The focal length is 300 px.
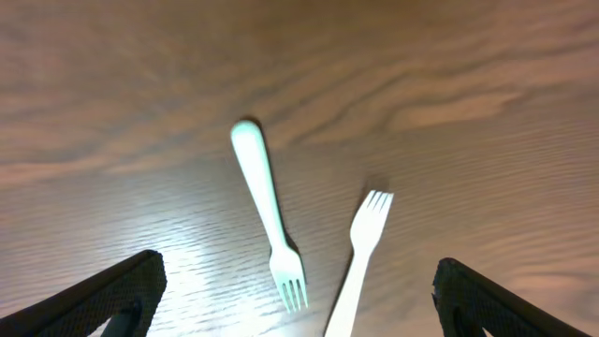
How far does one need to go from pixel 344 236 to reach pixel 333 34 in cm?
16.3

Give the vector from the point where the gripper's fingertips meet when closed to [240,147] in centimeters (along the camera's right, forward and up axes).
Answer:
(-4.2, 13.3, 5.0)

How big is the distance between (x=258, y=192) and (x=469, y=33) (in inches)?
8.24

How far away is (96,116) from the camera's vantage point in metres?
0.218

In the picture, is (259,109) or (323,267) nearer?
(259,109)

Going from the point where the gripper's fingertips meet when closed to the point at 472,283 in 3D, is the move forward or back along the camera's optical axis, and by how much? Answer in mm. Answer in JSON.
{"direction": "back", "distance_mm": 18}

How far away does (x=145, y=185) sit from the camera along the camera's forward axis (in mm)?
232

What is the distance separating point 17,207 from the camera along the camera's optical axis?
22.4 centimetres

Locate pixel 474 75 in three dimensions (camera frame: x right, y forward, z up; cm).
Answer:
(14.5, 24.7, 7.5)

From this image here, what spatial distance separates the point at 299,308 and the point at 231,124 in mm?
170

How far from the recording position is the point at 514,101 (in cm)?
25.6

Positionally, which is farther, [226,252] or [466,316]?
[226,252]

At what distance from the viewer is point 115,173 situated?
227 millimetres

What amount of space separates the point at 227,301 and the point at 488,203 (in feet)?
0.808

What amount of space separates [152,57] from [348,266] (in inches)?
8.99

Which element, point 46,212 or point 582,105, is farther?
point 582,105

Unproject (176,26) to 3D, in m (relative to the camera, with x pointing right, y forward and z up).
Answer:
(-0.085, 0.213, 0.099)

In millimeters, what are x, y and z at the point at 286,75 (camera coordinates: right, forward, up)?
(-7, 229, 69)

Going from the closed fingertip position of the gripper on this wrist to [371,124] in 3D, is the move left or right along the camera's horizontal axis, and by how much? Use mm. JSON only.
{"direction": "right", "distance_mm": 60}

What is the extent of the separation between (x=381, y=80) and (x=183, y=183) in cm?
17.4

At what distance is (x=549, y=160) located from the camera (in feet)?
0.890

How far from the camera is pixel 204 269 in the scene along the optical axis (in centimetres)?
25.1

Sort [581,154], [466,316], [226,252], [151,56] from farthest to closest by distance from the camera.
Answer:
[581,154] → [226,252] → [151,56] → [466,316]

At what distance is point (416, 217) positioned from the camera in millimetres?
266

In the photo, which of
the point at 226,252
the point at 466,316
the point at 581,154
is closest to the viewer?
the point at 466,316

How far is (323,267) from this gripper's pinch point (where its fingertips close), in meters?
0.179

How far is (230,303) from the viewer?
26.0cm
